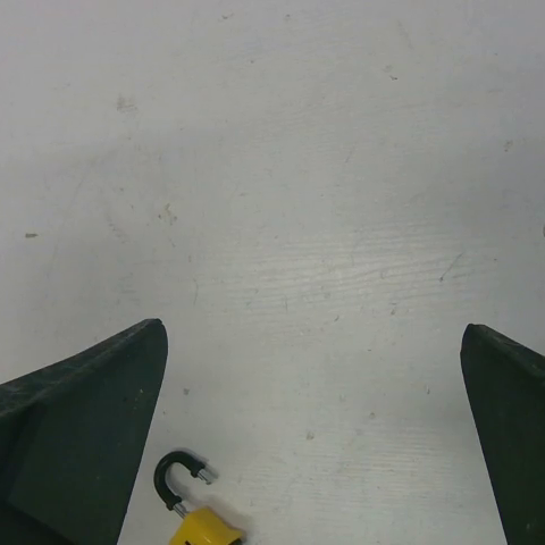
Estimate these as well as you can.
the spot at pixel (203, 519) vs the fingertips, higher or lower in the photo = lower
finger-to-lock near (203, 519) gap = 0.235m
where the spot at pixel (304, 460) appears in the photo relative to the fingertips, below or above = below
